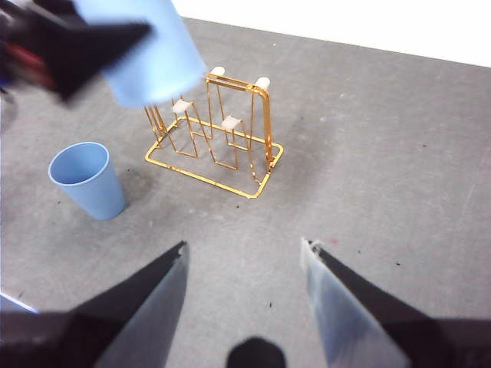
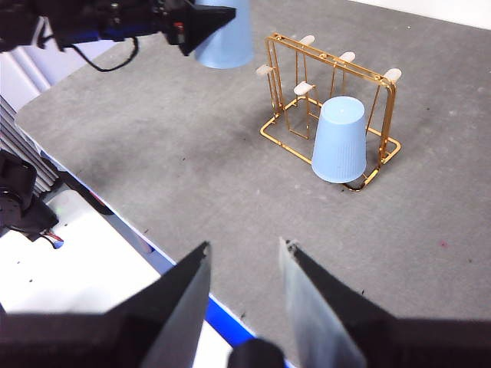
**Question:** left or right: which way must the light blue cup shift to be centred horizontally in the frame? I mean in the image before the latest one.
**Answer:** right

